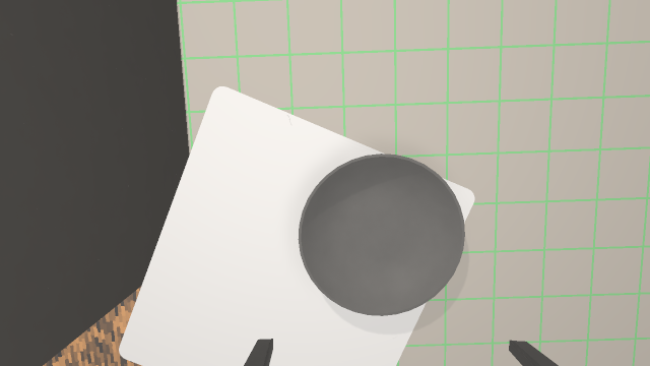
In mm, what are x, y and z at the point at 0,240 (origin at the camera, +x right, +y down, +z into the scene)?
(-448, 79, 488)

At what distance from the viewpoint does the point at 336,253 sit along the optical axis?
416 mm

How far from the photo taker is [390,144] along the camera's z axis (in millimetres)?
407

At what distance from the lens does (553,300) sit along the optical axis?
431mm

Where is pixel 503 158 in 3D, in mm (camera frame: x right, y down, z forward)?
(206, -29, 409)

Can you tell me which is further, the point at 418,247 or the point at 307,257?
the point at 418,247

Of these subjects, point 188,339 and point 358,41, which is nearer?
point 358,41

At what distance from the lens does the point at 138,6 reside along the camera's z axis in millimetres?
878

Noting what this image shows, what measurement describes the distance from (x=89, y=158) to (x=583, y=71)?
31.36 inches

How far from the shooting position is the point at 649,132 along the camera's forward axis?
40.5cm

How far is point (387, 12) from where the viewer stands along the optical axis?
38.9 cm

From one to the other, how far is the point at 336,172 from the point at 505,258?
23.4 centimetres

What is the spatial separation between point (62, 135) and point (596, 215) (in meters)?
0.806

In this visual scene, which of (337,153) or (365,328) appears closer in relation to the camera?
(337,153)

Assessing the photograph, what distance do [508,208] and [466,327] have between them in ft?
0.508

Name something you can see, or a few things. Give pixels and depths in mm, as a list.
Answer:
- bowl (381, 234): 417 mm

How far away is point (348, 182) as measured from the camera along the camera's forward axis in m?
0.398

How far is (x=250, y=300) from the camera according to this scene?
0.432 metres
